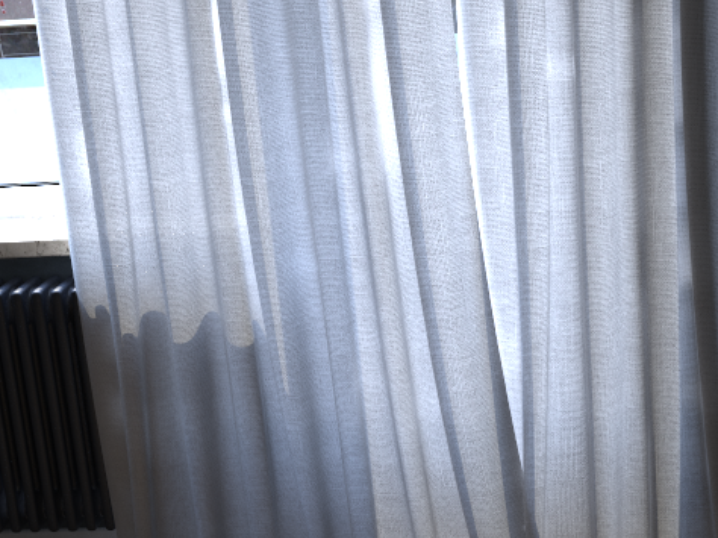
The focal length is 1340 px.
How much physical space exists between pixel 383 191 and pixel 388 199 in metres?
0.04

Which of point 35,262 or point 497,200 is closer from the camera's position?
point 497,200

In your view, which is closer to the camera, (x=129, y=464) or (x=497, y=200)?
(x=497, y=200)

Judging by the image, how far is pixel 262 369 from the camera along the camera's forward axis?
3015mm

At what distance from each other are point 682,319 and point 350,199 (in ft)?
2.50

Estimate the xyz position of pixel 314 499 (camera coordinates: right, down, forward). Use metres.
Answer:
(-0.10, 0.52, 3.03)

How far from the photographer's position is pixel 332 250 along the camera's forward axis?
2.86 meters

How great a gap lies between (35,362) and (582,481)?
1.29 m

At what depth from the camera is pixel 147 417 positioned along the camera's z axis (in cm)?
308

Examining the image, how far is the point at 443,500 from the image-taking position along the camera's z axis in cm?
304

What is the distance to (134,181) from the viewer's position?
2942 millimetres

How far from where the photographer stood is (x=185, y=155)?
9.53 ft

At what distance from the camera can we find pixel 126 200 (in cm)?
293

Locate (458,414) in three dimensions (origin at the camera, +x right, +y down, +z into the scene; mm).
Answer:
(216, 316, 2909)

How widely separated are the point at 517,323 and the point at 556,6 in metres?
0.68

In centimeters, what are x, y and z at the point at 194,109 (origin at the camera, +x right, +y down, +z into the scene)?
(-35, -34, 287)

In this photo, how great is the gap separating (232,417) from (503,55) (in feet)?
3.34

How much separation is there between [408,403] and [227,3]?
0.93 meters

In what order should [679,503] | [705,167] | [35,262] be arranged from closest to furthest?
[705,167] < [679,503] < [35,262]

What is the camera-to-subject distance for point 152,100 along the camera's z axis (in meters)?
2.84

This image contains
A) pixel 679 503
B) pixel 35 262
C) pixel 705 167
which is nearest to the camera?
pixel 705 167

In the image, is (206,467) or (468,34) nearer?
(468,34)

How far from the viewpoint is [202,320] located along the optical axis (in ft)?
9.84
